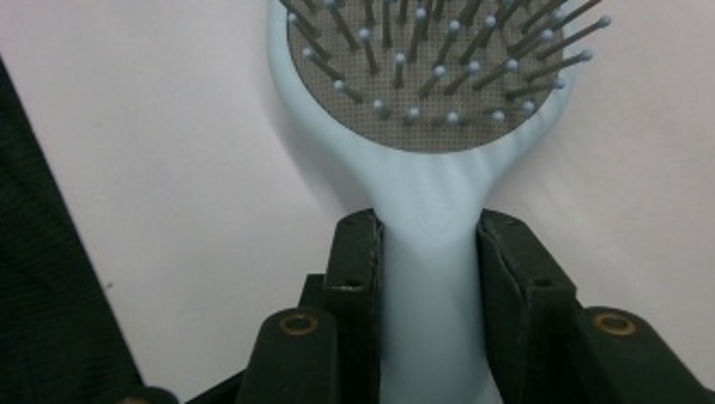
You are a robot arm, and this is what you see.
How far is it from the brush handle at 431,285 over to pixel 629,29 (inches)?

Approximately 4.2 inches.

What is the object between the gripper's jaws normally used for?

Brushing hair

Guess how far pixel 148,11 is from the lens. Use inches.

Approximately 5.9 inches.

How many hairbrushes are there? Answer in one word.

One

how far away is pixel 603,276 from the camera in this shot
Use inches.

Approximately 5.1 inches.

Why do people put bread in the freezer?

Freezing bread keeps it from going stale or mouldy for longer.

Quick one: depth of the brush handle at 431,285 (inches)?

Approximately 3.6 inches.

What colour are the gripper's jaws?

Black

